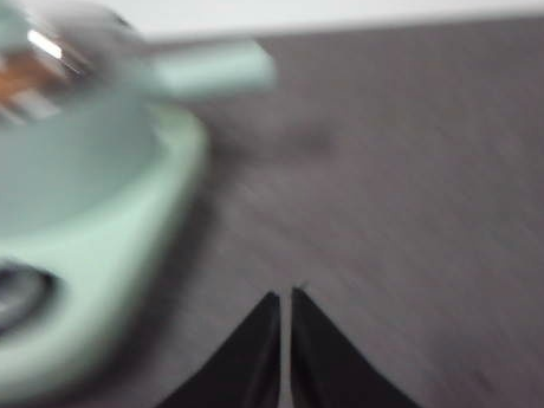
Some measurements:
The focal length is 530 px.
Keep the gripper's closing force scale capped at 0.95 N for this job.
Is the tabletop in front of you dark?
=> Yes, it's dark.
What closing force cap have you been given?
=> 0.95 N
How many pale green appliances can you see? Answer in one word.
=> One
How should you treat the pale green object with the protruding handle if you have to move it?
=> Grip it gently and keep it level, moving slowly so that it doesn't tip.
Is the spot @ column 25, row 170 in excess of 0.64 meters from the lens? Write 1 for yes and 0 for no.
=> 0
